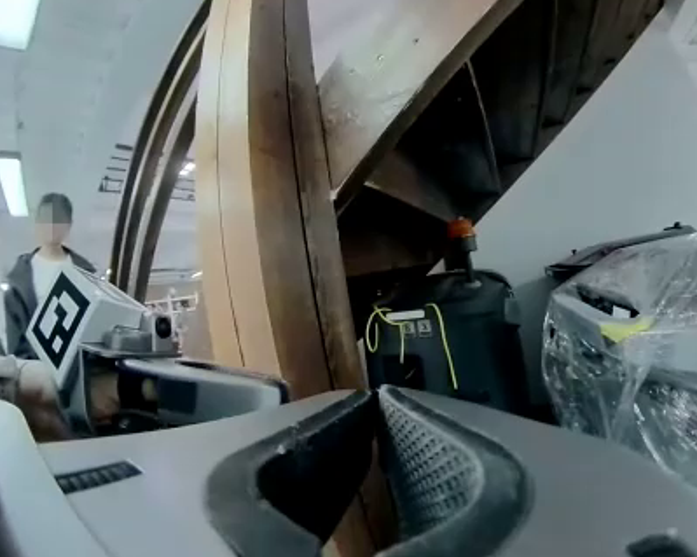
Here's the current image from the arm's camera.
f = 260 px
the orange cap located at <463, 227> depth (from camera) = 85 centimeters.
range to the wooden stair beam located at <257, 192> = 31 centimeters.
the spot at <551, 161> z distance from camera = 122 centimeters.
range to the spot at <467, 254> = 87 centimeters.
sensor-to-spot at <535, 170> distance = 128 centimeters.
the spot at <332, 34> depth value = 41 centimeters.
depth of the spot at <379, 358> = 91 centimeters.
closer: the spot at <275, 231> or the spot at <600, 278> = The spot at <275, 231>.
